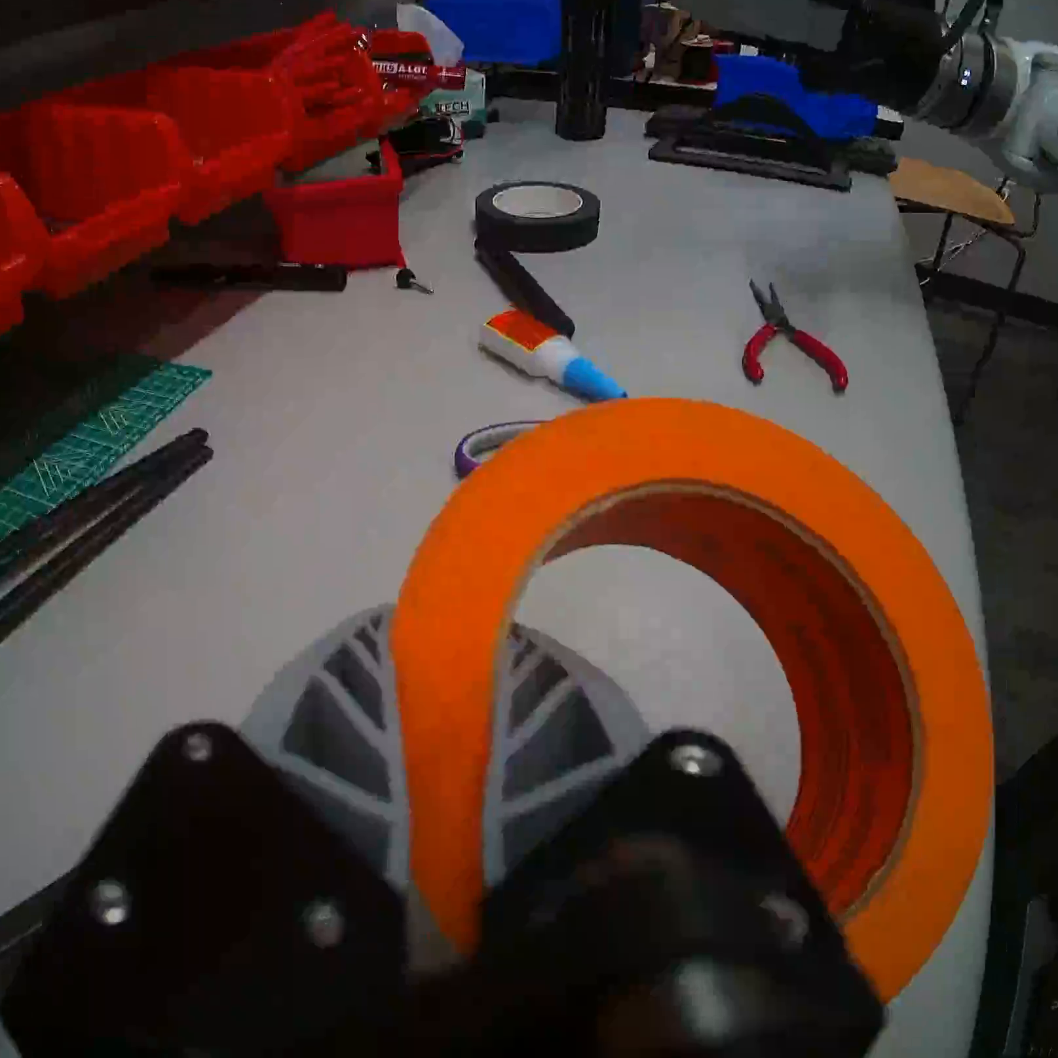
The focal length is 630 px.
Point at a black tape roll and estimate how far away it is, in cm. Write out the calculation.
Pixel: (534, 213)
Endpoints: (474, 216), (599, 216)
Size in pixels = 599 - 474 = 125 px
Physical size ≈ 10.6 cm
Depth = focal length · physical size / size in pixels = 630 · 10.6 / 125 = 53.4 cm
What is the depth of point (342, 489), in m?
0.325
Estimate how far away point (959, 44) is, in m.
0.332
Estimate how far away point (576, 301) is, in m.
0.468
